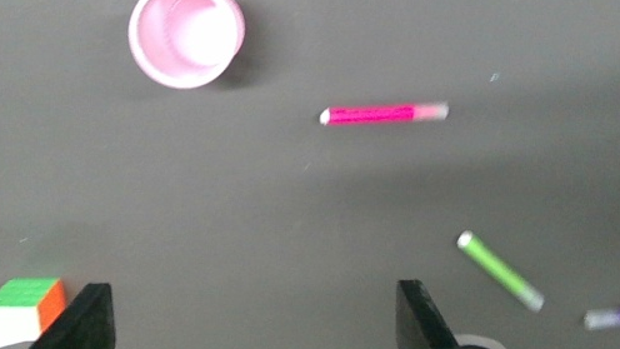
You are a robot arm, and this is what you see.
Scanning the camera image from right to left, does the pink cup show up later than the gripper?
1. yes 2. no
1
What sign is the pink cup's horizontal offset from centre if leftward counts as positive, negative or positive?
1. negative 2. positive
2
